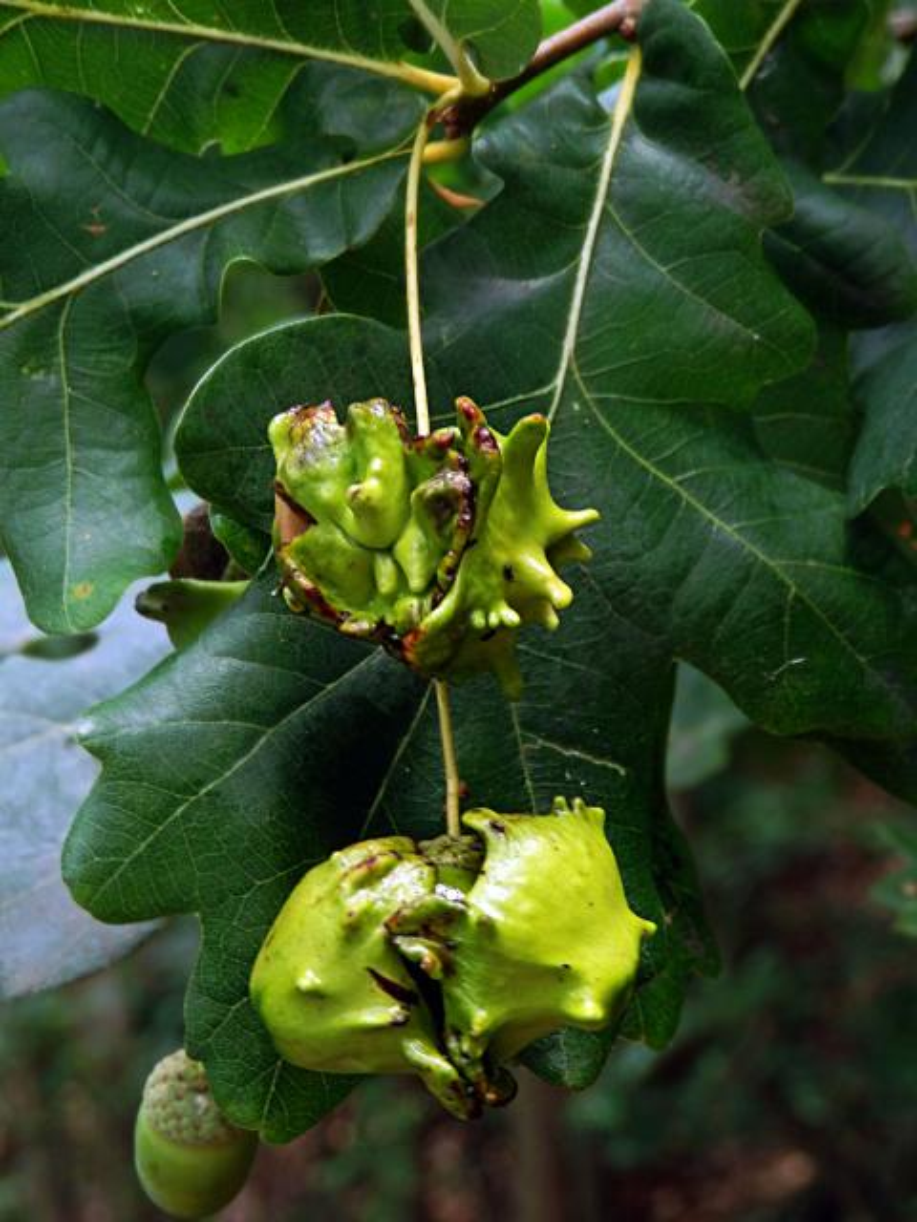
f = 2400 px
Prompt: How far into the scene is the thin pale stalk @ column 417, row 275, counting from the camera (inches)?
Response: 10.0 inches

Prompt: Estimate how far from the lens the dark green oak leaf @ column 358, row 774 is. In inches, please.
Response: 9.4 inches

Prompt: What distance is there between the dark green oak leaf @ column 358, row 774 and the thin pale stalk @ column 417, row 275 (inches)?
Response: 2.1 inches

Prompt: Estimate the distance that separates the surface at column 640, row 273 and the surface at column 33, row 800. In inches, please.
Response: 4.5 inches

Prompt: Give me the depth of the surface at column 33, row 800. In inches, please.
Response: 12.4 inches

Prompt: For this image, determine the depth of the surface at column 346, row 881. In inches, please.
Response: 8.2 inches

Prompt: What is the Euclidean distance between the surface at column 755, row 663 and the surface at column 346, row 881 (inches)?
Response: 2.4 inches

Prompt: Tell me the distance from the viewpoint to the surface at column 755, row 663. In inches, please.
Response: 9.9 inches

